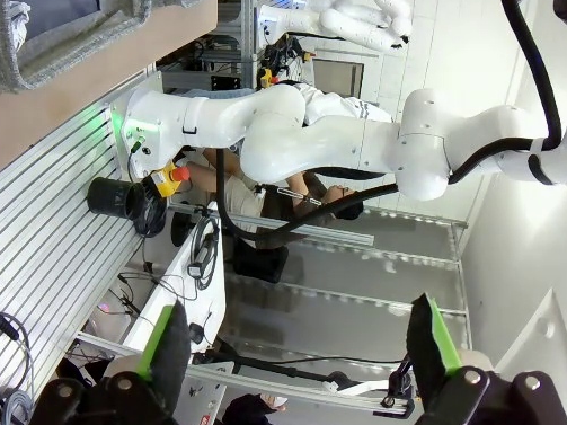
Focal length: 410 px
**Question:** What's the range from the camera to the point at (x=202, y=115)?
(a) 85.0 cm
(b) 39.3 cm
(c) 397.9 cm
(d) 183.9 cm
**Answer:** a

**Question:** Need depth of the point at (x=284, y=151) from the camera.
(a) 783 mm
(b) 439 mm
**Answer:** a

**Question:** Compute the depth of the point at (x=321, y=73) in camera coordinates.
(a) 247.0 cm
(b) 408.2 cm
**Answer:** a

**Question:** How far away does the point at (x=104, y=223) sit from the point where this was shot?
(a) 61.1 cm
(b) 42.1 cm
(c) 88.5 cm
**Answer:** c

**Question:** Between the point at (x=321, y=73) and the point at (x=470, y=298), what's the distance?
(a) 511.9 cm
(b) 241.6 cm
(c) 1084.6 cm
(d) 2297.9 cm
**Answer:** b

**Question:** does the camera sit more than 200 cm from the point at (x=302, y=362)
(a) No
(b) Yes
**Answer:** b

